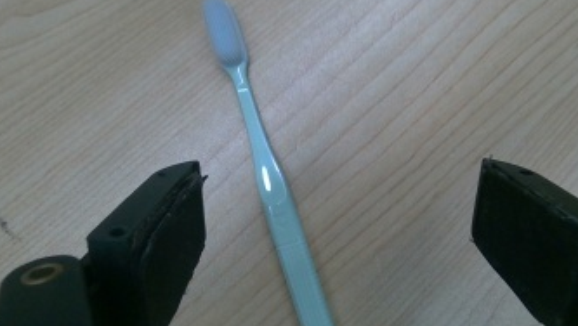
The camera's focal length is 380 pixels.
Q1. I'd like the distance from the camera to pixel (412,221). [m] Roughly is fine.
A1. approximately 0.16 metres

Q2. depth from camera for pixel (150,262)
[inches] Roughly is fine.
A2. approximately 3 inches

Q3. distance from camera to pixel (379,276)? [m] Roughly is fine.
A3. approximately 0.16 metres

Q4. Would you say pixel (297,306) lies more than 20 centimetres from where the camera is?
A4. no

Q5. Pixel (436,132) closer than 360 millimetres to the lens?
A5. yes

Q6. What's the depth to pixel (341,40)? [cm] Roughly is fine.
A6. approximately 16 centimetres

